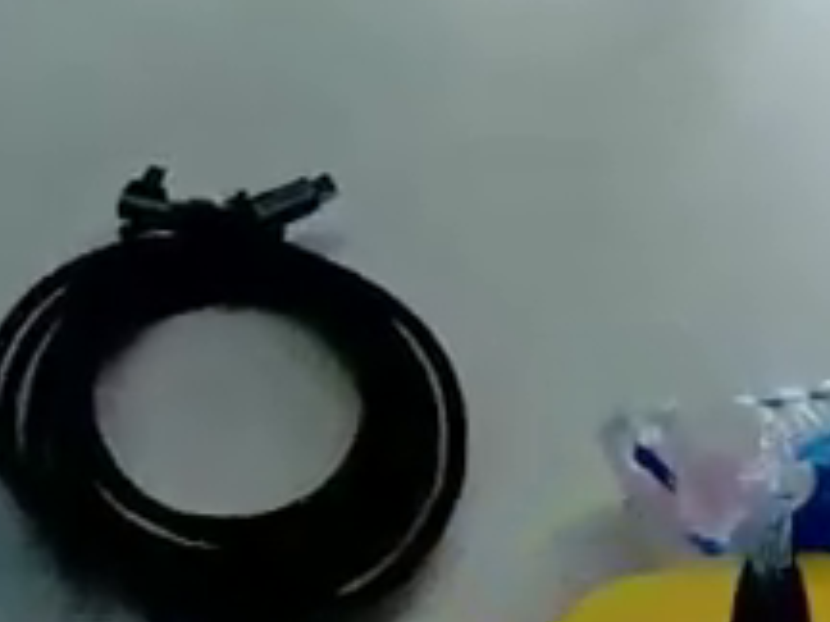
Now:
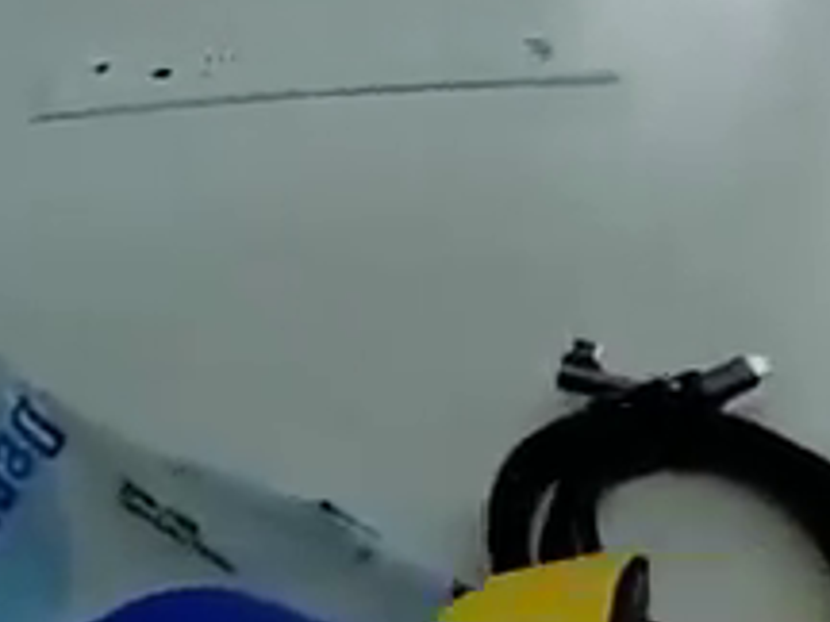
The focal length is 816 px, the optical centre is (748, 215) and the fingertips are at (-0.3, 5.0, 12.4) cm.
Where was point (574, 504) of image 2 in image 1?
[102, 343]
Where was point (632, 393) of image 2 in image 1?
[174, 219]
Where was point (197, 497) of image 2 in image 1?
out of view
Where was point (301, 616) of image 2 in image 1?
out of view
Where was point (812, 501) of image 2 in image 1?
[358, 335]
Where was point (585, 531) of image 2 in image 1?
[113, 373]
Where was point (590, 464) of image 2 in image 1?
[125, 300]
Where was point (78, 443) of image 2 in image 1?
out of view
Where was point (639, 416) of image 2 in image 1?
[180, 244]
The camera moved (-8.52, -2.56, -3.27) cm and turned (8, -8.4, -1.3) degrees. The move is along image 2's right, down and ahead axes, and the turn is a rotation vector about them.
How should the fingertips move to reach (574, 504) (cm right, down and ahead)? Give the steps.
Match in image 1: (102, 343)
Lens distortion: too large to triangulate
Estimated depth ≈ 18.2 cm
Right of the camera ≈ -4.1 cm
Down from the camera ≈ 6.9 cm
From the fingertips = (right, down, depth) − fingertips = (-4.1, 6.9, 18.2) − (-0.3, 5.0, 12.4) = (-3.8, 1.9, 5.8) cm
Between the fingers? no
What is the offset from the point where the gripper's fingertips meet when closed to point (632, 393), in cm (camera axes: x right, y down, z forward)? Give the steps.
Match in image 1: (174, 219)
Lens distortion: too large to triangulate
Estimated depth ≈ 21.9 cm
Right of the camera ≈ -3.2 cm
Down from the camera ≈ 4.9 cm
From the fingertips = (right, down, depth) − fingertips = (-3.2, 4.9, 21.9) − (-0.3, 5.0, 12.4) = (-2.9, -0.1, 9.5) cm
Between the fingers? no
